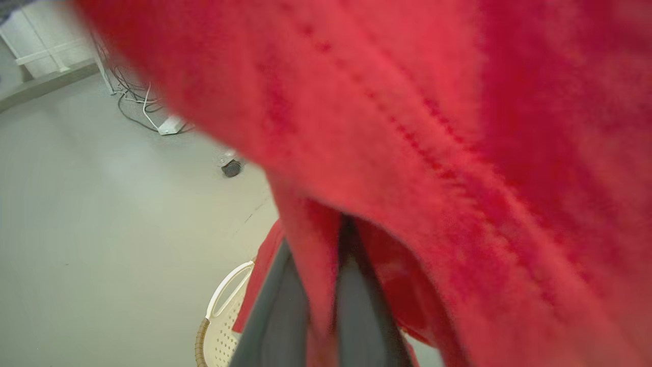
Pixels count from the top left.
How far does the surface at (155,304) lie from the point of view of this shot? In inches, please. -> About 22.9 in from the camera.
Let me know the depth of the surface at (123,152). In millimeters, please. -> 1082 mm.
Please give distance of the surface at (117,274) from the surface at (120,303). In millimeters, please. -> approx 96 mm
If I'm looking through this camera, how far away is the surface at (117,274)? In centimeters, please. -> 64.6 cm from the camera.
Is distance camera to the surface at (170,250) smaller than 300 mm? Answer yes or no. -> no
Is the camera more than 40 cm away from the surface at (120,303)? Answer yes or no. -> yes
